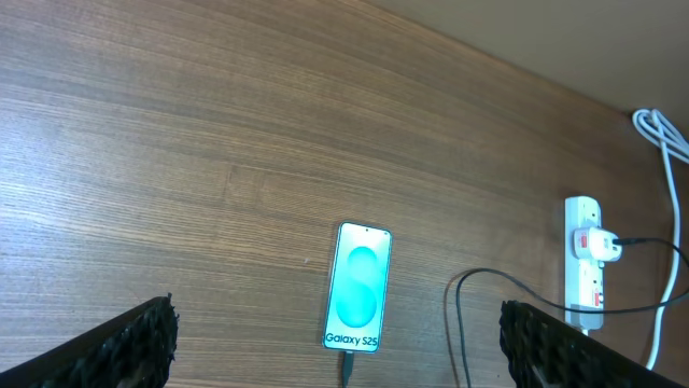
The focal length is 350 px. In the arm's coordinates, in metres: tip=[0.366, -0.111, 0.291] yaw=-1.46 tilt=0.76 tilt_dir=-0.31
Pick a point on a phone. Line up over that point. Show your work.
Phone: at (352, 330)
Going straight down, the gripper lands at: (240, 283)
Offset right in the image ≈ 0.128 m
Offset up in the image ≈ -0.052 m
Image right, in the arm's axes = (cos(yaw), sin(yaw)) = (cos(-1.46), sin(-1.46)) = (0.111, -0.994)
Image up, in the arm's axes = (-sin(yaw), cos(yaw)) = (0.994, 0.111)
Move = offset right × image right + offset up × image up = 0.128 × (0.111, -0.994) + (-0.052) × (0.994, 0.111) = (-0.037, -0.133) m
Goal = tip + move = (0.366, -0.111) + (-0.037, -0.133) = (0.329, -0.244) m
Length of the move = √((-0.037)² + (-0.133)²) = 0.138 m
Lined up before the move (within 0.02 m)? 0.138 ≥ 0.02, so no
